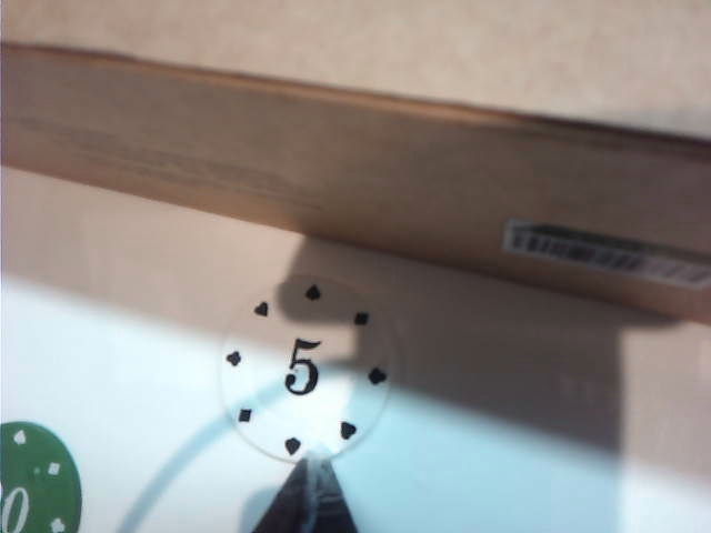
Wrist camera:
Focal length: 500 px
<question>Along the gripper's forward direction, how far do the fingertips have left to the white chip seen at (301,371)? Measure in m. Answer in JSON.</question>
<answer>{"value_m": 0.019}</answer>
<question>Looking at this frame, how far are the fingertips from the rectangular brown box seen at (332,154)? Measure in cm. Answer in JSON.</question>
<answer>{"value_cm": 6.2}</answer>
